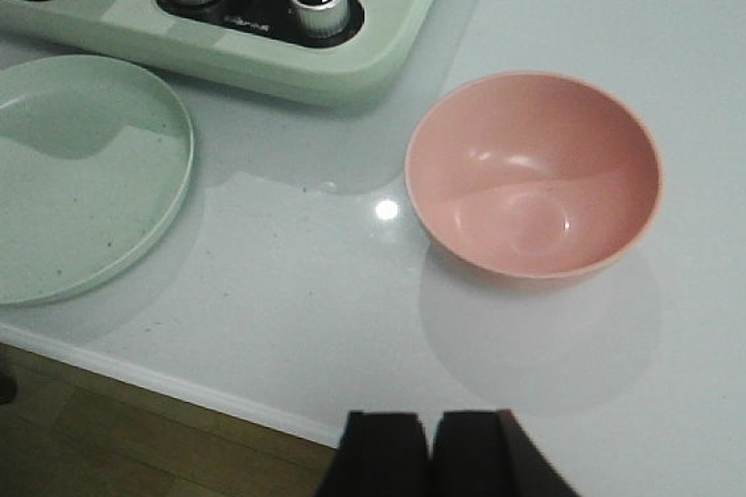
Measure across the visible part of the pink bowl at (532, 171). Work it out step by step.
Actual size ≈ 13.0 cm
Edge pixels: (406, 174), (659, 174)
Apparent size = 659 - 406 = 253 px
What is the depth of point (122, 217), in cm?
39.4
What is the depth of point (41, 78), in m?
0.438
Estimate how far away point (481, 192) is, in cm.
38.7
